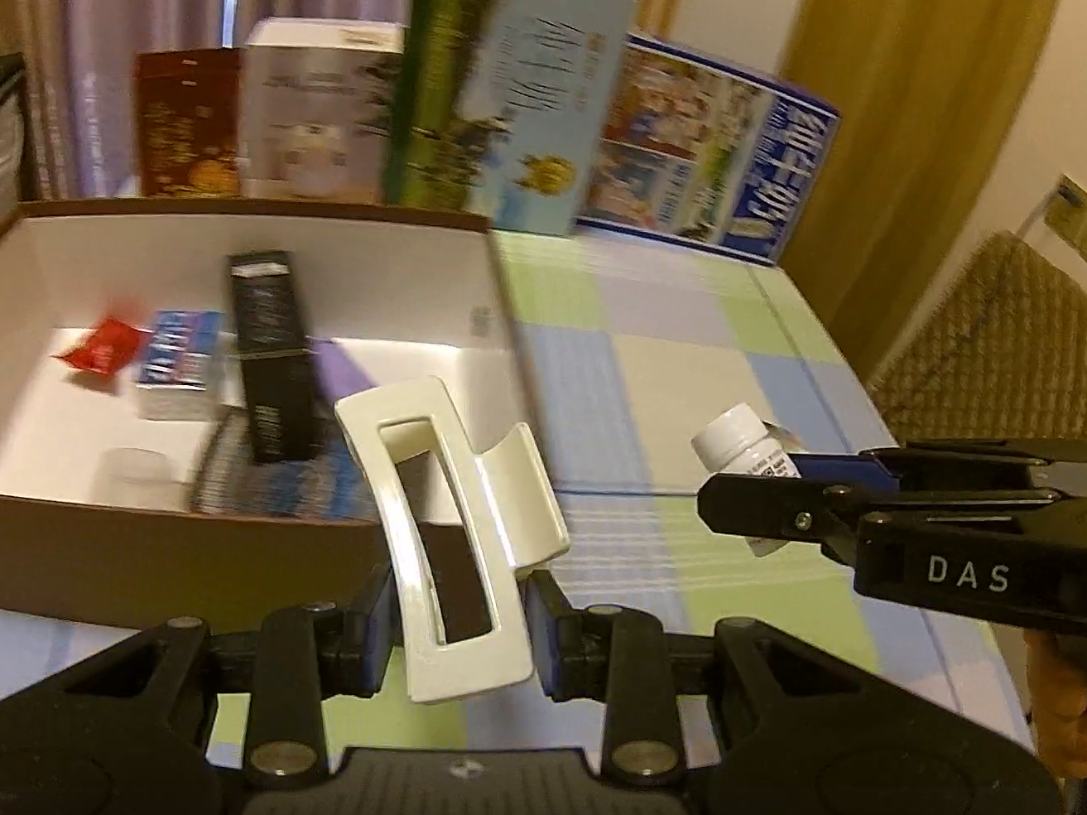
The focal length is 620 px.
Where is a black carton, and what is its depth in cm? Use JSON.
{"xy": [272, 370], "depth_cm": 31.4}
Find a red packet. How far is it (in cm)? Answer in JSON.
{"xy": [101, 345], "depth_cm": 38.2}
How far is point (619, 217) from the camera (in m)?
0.662
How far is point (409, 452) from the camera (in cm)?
16.9
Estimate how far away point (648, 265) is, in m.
0.640
